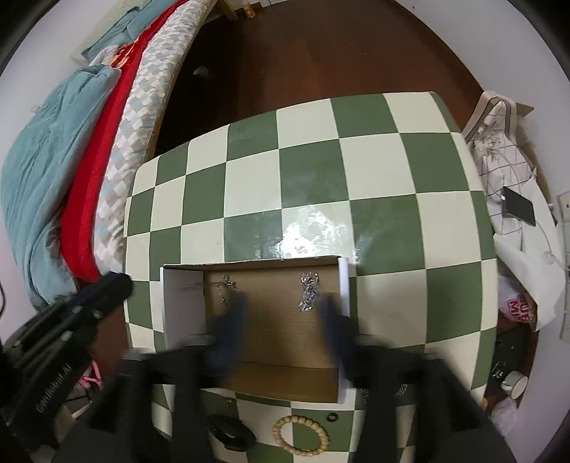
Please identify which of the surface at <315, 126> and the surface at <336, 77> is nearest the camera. The surface at <315, 126>
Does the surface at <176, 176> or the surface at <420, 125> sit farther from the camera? The surface at <176, 176>
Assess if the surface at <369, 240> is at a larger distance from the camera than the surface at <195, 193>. No
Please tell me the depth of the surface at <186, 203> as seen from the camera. About 295 millimeters
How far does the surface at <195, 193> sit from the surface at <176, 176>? About 60 millimeters
